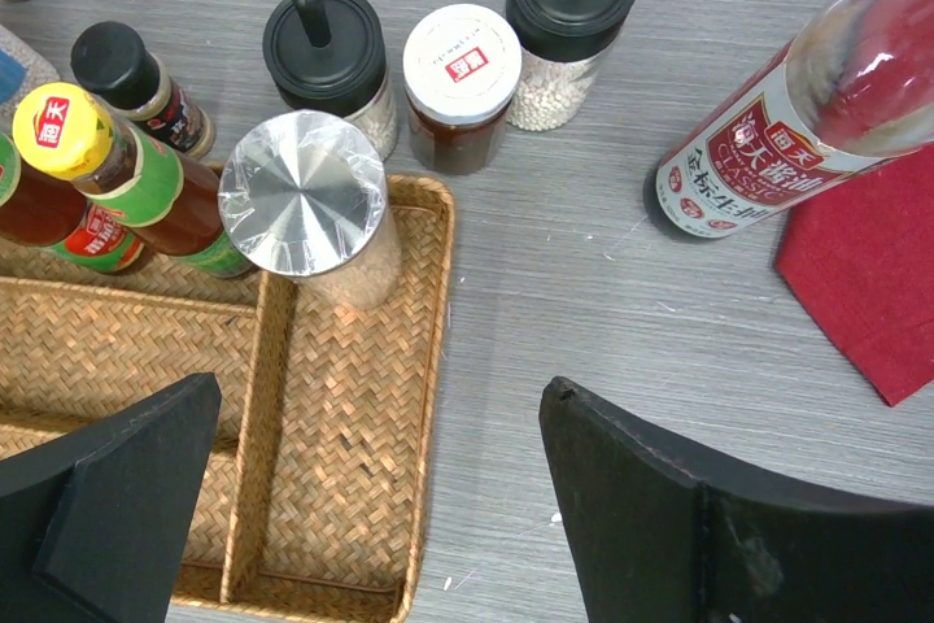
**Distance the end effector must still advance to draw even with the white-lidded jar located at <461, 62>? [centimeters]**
20.2 cm or so.

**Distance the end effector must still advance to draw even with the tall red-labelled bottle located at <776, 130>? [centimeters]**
12.1 cm or so.

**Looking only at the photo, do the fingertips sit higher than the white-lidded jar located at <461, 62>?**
No.

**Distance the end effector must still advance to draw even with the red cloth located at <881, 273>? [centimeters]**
15.3 cm or so.

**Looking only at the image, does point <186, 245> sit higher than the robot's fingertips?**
Yes.

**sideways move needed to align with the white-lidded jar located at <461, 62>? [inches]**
For the white-lidded jar located at <461, 62>: 1.7 in to the right.

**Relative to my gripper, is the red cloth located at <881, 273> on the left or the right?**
Right!

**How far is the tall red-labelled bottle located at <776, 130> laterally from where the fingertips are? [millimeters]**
For the tall red-labelled bottle located at <776, 130>: 163 mm to the right.

